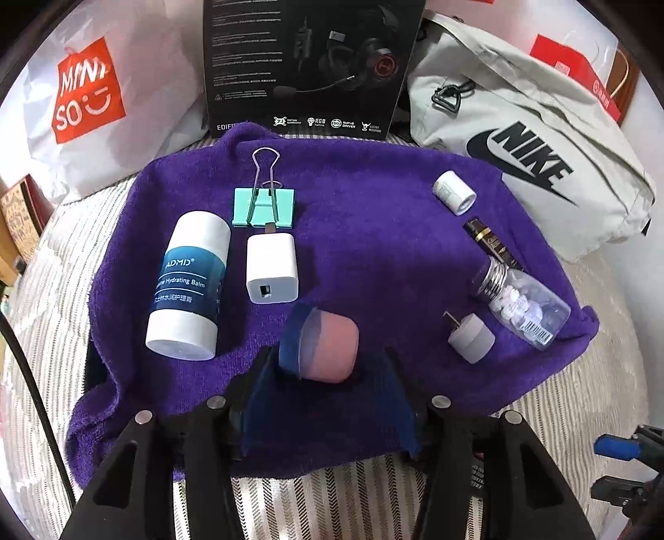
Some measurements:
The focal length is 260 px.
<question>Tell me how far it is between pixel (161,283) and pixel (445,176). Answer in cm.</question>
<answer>22.7</answer>
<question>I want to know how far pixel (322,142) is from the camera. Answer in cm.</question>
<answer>18.1</answer>
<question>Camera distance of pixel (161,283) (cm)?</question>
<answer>10.4</answer>
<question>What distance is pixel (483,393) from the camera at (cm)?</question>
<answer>12.4</answer>
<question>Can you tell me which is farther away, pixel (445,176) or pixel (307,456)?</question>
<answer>pixel (445,176)</answer>
